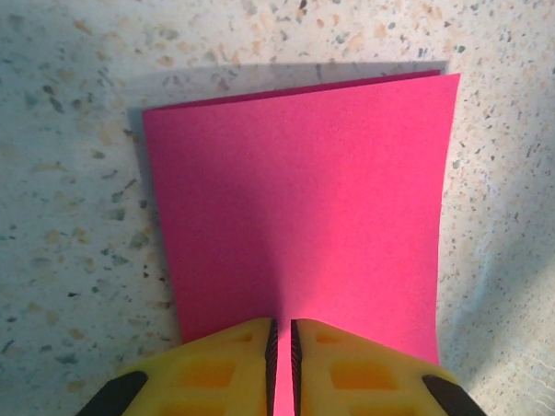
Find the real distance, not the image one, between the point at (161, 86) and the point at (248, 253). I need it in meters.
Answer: 0.041 meters
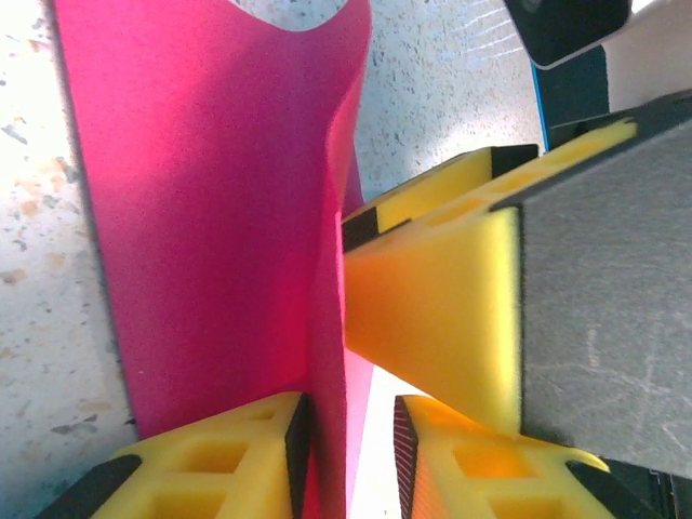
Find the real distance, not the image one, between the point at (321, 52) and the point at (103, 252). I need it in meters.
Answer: 0.090 meters
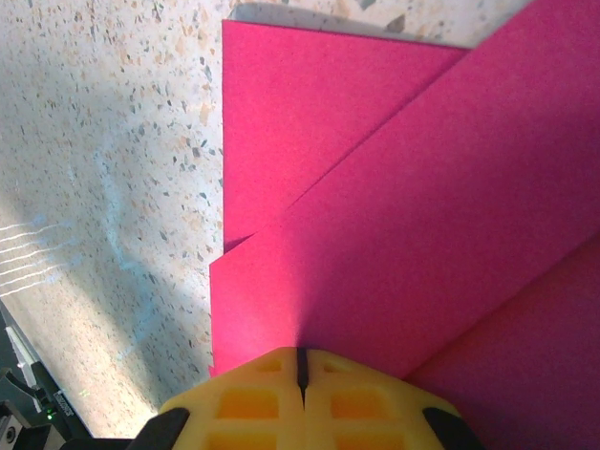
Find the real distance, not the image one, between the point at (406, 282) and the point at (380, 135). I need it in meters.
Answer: 0.026 meters
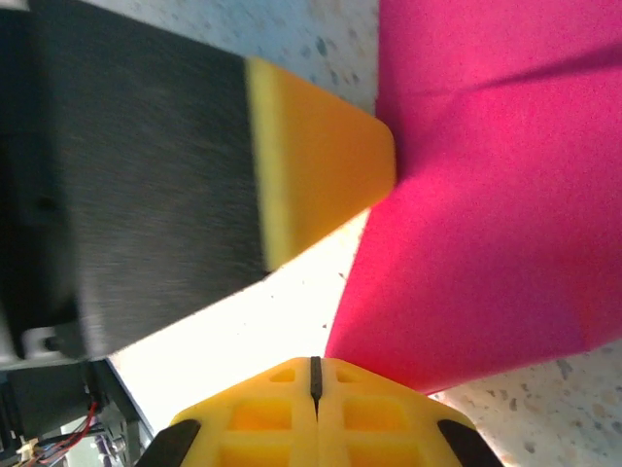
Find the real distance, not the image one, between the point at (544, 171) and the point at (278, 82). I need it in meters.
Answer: 0.050 meters
